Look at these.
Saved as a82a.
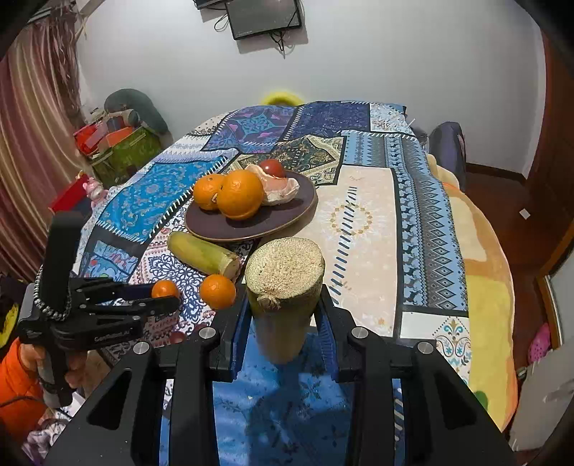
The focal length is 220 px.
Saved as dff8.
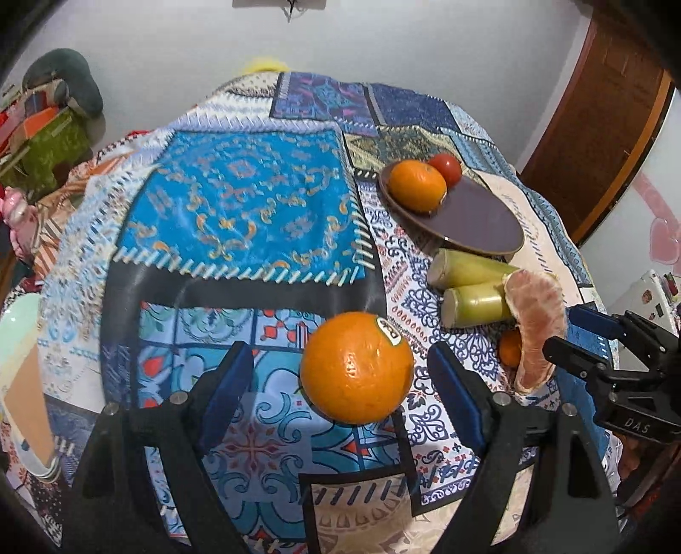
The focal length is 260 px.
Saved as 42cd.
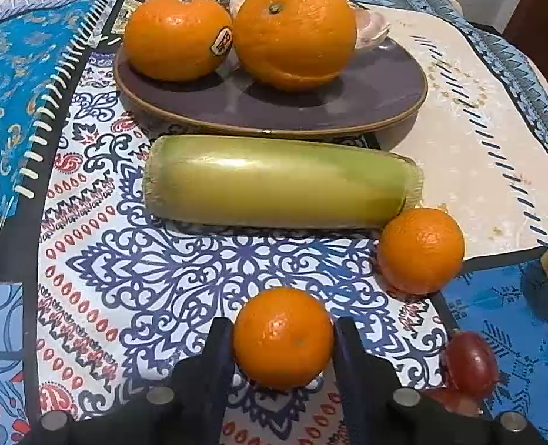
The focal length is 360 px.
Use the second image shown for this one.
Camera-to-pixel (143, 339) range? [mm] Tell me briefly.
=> Pixel (143, 339) sits about 146 mm away.
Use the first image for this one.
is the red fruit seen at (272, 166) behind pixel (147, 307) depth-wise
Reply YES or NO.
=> YES.
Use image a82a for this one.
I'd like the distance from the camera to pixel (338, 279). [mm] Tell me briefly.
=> Depth: 221 mm.
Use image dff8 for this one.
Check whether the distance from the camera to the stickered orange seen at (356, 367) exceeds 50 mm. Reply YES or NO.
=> YES.
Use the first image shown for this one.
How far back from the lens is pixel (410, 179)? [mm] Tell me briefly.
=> The depth is 296 mm.
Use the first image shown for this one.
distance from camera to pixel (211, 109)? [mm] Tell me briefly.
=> Roughly 1272 mm from the viewpoint.
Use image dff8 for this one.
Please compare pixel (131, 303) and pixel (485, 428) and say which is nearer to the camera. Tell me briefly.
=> I'd say pixel (485, 428).
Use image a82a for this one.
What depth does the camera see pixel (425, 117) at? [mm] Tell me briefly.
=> It's roughly 1027 mm from the lens.
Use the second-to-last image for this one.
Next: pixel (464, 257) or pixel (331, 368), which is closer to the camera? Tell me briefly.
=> Pixel (331, 368) is closest.
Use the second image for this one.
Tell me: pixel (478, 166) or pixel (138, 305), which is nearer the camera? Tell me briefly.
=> That would be pixel (138, 305).
